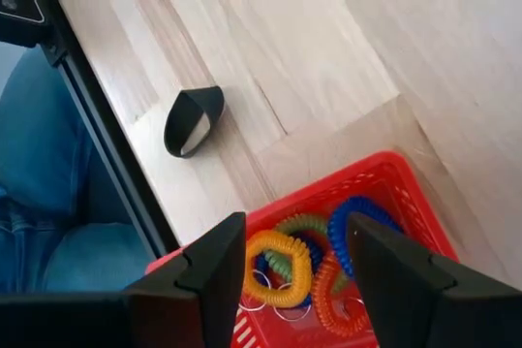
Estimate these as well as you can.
Q1. how wide the black binder clip is? Tell me briefly.
A1. Width-wise, the black binder clip comes in at 0.031 metres.

Q2. What is the length of the black binder clip at its widest or tallest, whichever is longer? Answer in a sentence.
A2. Based on the photo, the length of the black binder clip is estimated at 0.051 metres.

Q3. The black binder clip vs the red basket, which is nearer the lens? Answer in a sentence.
A3. From the camera's viewpoint, the closer of the black binder clip and the red basket is the red basket.

